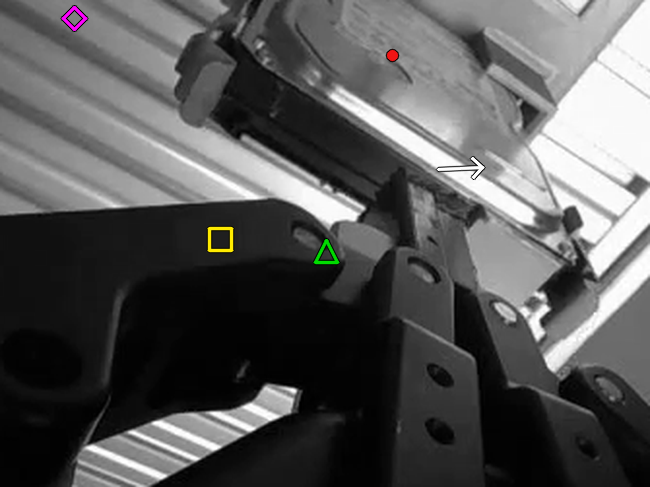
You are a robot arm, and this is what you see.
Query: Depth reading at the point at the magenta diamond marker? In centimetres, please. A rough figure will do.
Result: 32
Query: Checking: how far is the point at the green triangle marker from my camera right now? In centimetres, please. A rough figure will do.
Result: 11
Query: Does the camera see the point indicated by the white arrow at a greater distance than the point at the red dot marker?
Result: No.
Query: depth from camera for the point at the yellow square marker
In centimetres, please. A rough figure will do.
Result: 10
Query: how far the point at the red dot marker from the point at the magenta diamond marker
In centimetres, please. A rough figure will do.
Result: 17
